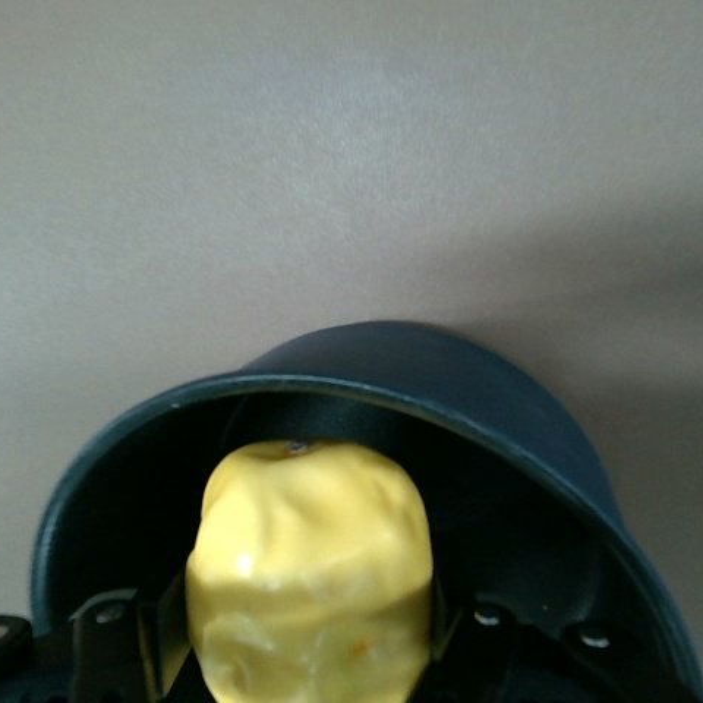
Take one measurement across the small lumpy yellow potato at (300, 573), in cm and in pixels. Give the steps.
Real size ≈ 5.5 cm
Edge pixels: (185, 571), (431, 576)
Size in the image = √((431 - 185)² + (576 - 571)²) = 246 px
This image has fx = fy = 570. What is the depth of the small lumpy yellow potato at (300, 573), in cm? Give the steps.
Distance = focal length × real size / size in the image = 570 × 5.5 / 246 = 12.7 cm
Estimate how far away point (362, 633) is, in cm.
11.9
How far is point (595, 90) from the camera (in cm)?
16.6
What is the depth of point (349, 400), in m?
0.196
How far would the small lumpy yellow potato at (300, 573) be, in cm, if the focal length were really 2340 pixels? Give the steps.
Distance = focal length × real size / size in the image = 2340 × 5.5 / 246 = 52.3 cm
